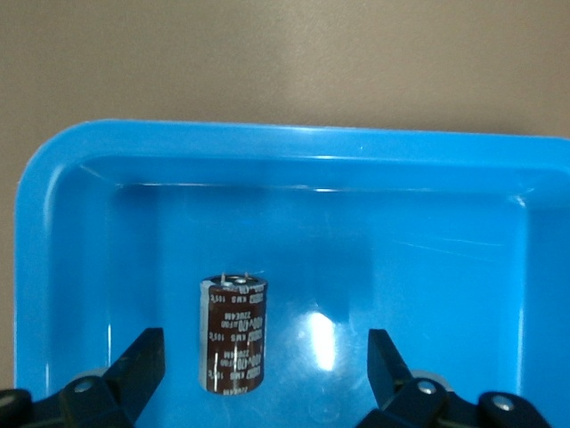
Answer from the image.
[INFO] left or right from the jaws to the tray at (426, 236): right
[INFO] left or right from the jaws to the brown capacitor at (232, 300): left
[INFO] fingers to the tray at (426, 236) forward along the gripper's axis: 1.8 cm
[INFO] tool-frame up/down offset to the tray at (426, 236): 5.1 cm up
